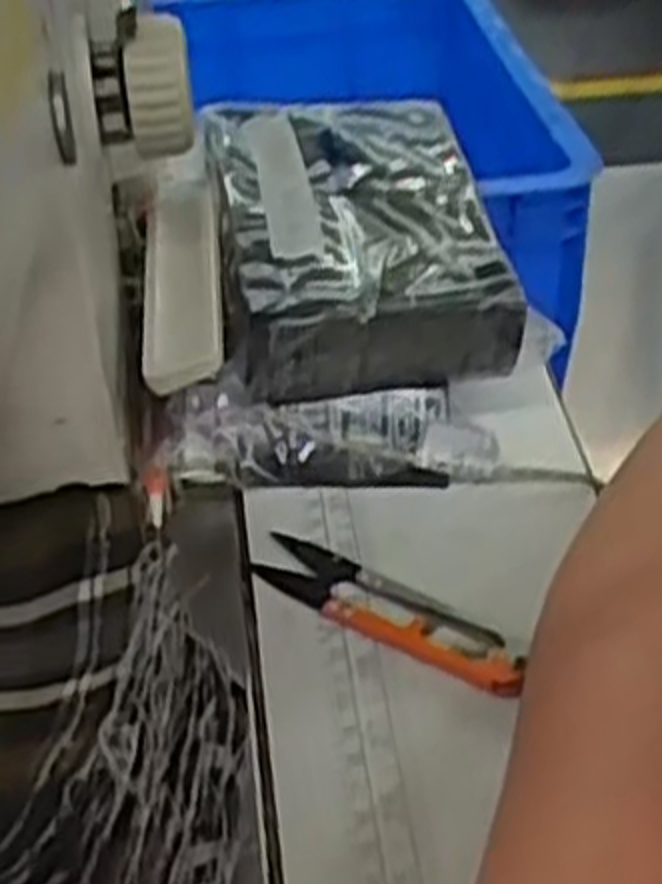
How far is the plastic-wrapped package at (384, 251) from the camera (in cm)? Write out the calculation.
Edge pixels: (222, 278), (520, 281)
Actual size ≈ 10.9 cm
Size in pixels = √((520 − 222)² + (281 − 278)²) = 298 px
Focal length ≈ 1400 px
Distance = focal length × actual size / size in pixels = 1400 × 10.9 / 298 = 51.2 cm
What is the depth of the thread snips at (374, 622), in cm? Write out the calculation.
Edge pixels: (252, 563), (522, 690)
Actual size ≈ 9.0 cm
Size in pixels = √((522 − 252)² + (690 − 563)²) = 298 px
Distance = focal length × actual size / size in pixels = 1400 × 9.0 / 298 = 42.3 cm
